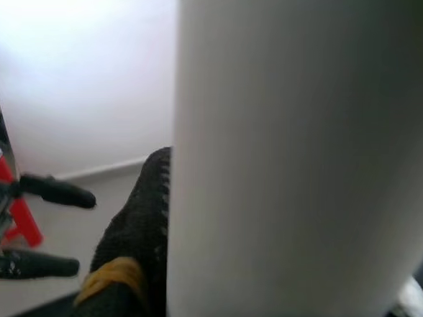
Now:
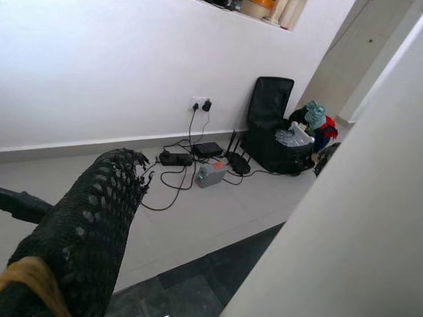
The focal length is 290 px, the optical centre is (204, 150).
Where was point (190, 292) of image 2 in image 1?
hidden
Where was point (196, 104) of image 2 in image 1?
hidden
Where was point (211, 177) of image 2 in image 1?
hidden
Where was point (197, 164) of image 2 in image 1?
hidden
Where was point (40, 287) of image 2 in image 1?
on the gripper
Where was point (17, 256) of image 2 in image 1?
on the gripper
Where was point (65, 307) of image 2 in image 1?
on the gripper
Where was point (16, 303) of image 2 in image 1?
on the gripper
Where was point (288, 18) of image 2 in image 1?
hidden
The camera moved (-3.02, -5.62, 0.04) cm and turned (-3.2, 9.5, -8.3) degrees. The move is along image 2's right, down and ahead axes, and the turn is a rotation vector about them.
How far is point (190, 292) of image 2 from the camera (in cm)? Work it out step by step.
Match in image 1: hidden, so can't triangulate
Depth ≈ 28.3 cm
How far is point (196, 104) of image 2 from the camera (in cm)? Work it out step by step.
Match in image 1: hidden, so can't triangulate
Depth ≈ 163.5 cm
